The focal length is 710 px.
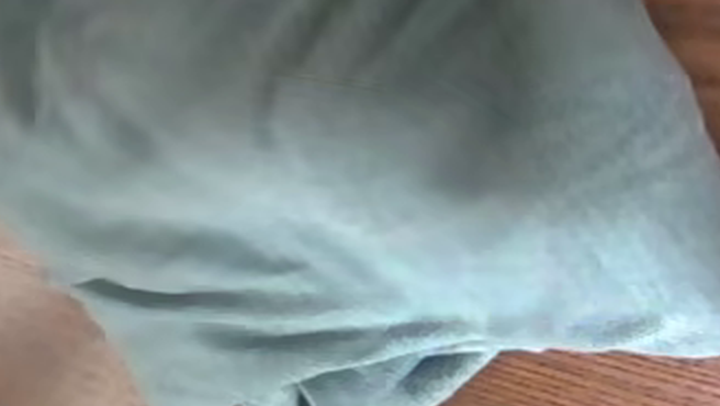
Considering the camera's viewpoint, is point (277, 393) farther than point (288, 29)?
Yes

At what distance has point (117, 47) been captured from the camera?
7.38 inches

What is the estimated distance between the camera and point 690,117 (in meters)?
0.155

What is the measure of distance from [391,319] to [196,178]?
6.2 cm

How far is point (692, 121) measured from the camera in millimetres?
156

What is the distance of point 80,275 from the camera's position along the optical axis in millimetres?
207

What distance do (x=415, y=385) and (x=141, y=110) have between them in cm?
10.4

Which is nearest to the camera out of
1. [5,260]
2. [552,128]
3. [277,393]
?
[552,128]

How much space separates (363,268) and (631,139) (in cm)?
6.6

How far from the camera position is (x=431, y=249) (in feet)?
0.554

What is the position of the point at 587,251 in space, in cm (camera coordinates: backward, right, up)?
(-16.0, 4.7, -1.0)

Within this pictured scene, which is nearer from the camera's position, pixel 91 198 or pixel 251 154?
pixel 251 154

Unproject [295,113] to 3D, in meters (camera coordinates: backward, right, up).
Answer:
(-0.172, -0.016, 0.022)

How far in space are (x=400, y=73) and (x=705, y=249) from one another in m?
0.072

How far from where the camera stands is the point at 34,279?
0.262 m

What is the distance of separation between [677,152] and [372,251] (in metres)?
0.067

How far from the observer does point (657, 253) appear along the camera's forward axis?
0.157m

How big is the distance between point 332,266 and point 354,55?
0.053 m

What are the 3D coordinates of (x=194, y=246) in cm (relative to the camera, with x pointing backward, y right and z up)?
(-19.3, -4.6, -1.2)

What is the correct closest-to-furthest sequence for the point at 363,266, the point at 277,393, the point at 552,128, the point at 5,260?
the point at 552,128 < the point at 363,266 < the point at 277,393 < the point at 5,260

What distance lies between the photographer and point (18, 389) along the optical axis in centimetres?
28.3

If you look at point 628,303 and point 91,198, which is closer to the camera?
point 628,303

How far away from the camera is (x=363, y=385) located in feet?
0.649
